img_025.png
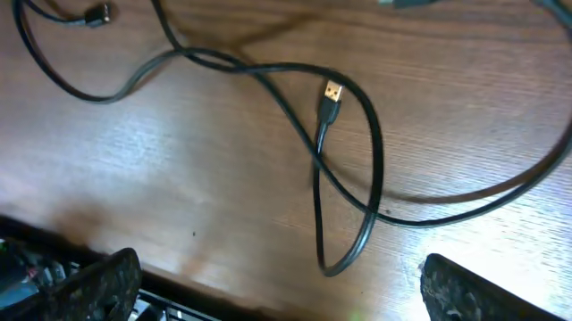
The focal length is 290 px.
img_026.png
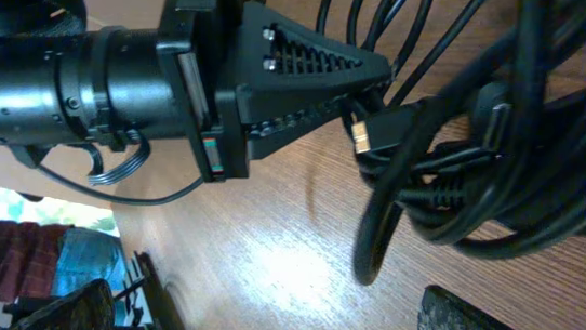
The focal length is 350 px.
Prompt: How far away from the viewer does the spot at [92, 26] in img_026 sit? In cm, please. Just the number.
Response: 70.0

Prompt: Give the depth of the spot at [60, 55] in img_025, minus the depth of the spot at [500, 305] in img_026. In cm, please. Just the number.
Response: 13.2

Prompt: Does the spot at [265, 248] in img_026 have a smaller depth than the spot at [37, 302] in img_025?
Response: no

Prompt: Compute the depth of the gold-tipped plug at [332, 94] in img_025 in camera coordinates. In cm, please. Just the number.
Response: 20.9

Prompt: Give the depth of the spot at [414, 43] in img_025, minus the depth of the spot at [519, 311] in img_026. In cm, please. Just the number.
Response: 2.9

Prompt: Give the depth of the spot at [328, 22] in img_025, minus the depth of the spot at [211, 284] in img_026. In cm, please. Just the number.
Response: -16.6

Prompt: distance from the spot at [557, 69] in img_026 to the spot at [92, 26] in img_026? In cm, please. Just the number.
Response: 79.1

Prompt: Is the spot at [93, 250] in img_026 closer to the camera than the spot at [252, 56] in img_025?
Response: no

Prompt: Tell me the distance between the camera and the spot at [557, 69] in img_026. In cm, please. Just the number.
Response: 18.0

